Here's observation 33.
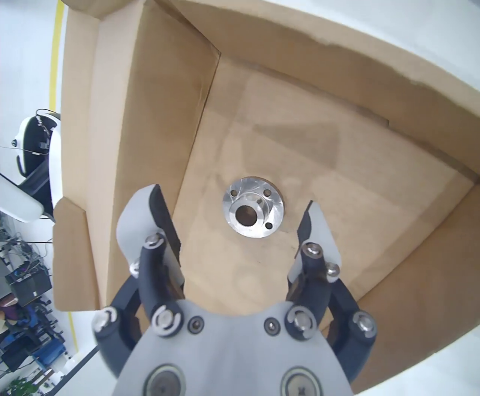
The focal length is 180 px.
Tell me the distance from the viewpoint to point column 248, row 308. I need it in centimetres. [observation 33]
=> 20.5
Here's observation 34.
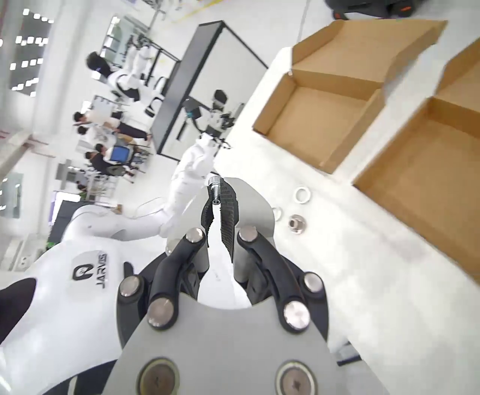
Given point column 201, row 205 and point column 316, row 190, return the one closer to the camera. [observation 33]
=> point column 316, row 190
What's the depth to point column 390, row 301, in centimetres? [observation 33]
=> 12.7
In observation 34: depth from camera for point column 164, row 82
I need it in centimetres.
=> 261.0
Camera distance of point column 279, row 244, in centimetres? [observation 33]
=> 16.8
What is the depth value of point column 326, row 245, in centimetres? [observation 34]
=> 44.1
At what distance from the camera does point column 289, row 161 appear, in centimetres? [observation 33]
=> 14.1
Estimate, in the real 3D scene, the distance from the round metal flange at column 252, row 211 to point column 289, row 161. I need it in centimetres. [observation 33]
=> 4.9
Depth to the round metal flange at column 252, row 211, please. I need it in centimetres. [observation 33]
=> 14.7
